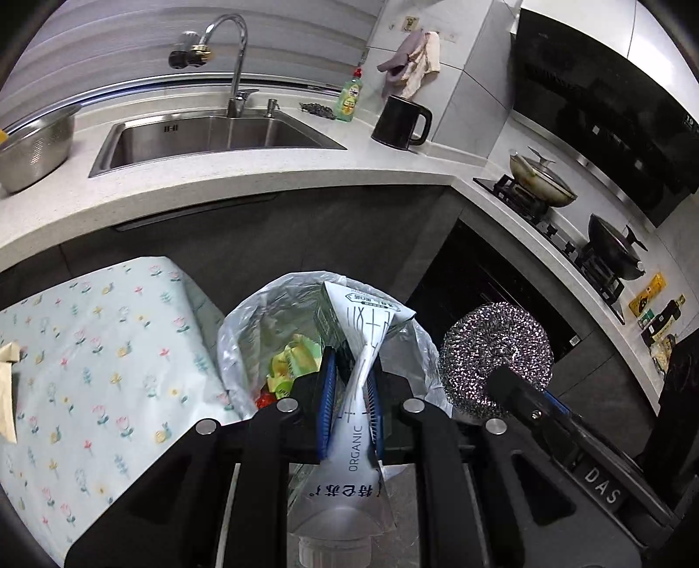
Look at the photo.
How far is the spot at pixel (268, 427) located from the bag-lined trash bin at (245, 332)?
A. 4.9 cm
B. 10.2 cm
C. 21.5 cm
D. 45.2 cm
C.
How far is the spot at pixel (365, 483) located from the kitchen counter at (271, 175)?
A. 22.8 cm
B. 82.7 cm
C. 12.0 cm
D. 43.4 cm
D.
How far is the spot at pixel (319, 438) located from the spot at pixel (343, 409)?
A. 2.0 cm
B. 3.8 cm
A.
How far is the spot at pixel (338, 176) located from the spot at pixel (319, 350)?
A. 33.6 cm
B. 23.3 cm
A.
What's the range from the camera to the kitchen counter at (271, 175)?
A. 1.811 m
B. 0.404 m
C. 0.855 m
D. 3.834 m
B.
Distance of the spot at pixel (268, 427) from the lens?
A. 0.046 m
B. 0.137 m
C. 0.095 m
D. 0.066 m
D.
